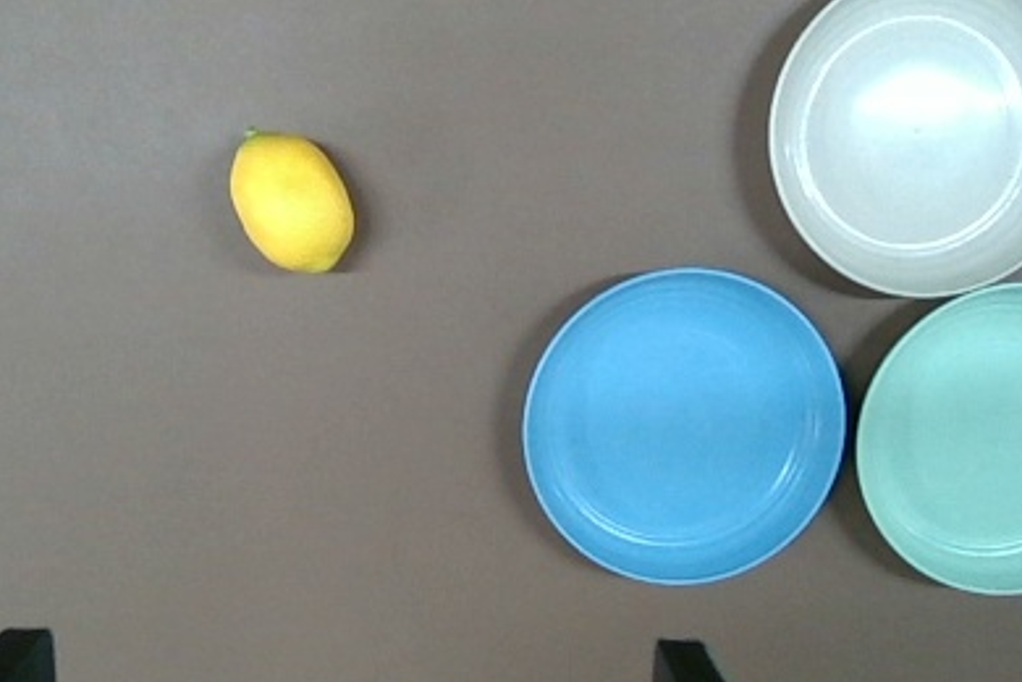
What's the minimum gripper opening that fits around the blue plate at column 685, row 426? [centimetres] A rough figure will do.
20
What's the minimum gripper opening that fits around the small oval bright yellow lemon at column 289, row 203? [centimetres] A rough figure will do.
7
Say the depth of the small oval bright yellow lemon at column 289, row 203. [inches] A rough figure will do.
22
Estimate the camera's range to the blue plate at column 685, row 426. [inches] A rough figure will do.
25
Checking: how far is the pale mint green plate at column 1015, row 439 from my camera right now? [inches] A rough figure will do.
25
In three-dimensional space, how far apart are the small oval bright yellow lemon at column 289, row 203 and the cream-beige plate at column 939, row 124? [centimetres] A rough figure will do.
39
